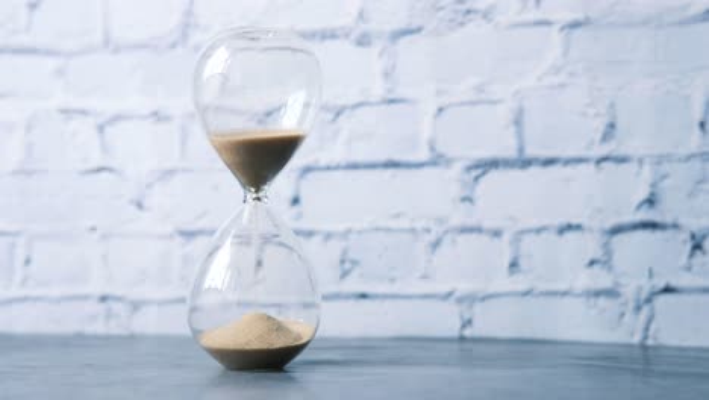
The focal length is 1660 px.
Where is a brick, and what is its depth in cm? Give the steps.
Location: (558, 194)
Endpoints: (474, 200), (646, 185)
Apparent size = √((646 − 474)² + (200 − 185)²) = 173 px
True size ≈ 20.0 cm
Depth = focal length × true size ÷ apparent size = 1660 × 20.0 ÷ 173 = 191.9 cm
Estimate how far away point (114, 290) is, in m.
2.053
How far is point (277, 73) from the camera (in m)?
1.560
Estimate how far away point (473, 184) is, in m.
1.947
